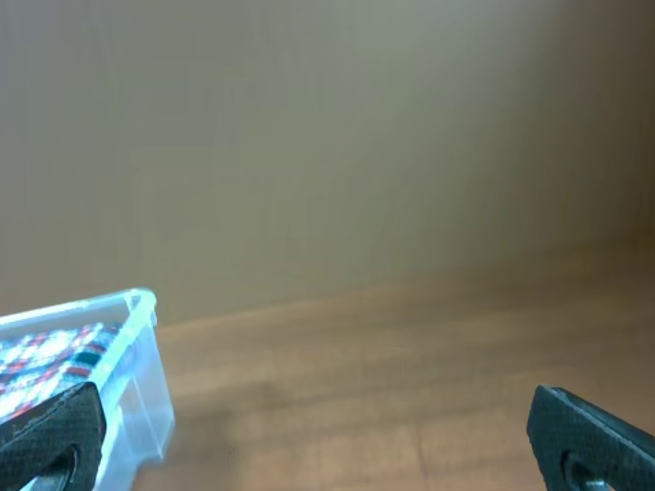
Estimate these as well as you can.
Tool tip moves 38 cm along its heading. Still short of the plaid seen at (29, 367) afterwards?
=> no
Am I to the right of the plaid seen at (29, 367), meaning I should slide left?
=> yes
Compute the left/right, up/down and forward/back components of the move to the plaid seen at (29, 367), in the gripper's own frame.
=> 23.6 cm to the left, 16.1 cm down, 20.0 cm forward
